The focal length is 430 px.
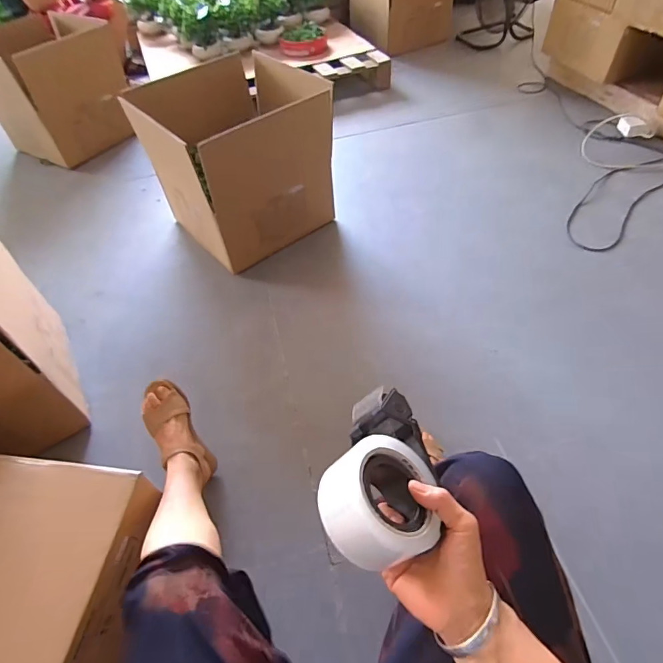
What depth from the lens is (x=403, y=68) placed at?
2111 mm

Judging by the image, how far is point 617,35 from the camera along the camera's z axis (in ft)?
5.153

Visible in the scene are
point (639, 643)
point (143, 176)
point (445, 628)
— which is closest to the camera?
point (445, 628)

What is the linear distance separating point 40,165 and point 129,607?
76.54 inches

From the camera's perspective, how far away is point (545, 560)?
0.404 m

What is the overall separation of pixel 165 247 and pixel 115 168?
54.9cm

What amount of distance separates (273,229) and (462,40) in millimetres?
1763

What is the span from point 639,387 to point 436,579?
828 millimetres

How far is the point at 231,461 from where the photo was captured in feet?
3.482

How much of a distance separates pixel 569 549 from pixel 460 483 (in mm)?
640

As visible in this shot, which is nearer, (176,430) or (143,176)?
(176,430)

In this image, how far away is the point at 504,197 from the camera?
57.79 inches

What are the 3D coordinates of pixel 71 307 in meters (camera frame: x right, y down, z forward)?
(-0.727, -0.068, 1.200)

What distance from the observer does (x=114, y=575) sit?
659 mm

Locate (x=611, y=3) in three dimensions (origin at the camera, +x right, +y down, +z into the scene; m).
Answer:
(1.001, -1.170, 1.534)

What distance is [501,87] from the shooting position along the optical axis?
196.6 centimetres

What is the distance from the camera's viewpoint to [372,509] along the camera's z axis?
0.363 metres

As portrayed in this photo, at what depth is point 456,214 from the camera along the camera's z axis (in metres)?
1.453

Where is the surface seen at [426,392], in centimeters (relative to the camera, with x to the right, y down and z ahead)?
(24.8, 15.9, 112.3)

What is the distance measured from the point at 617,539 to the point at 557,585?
64.5 cm

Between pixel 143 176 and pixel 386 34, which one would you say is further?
pixel 386 34

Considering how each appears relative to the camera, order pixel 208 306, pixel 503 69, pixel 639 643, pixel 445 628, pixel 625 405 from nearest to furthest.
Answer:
pixel 445 628 → pixel 639 643 → pixel 625 405 → pixel 208 306 → pixel 503 69

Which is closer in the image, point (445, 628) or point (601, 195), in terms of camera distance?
point (445, 628)
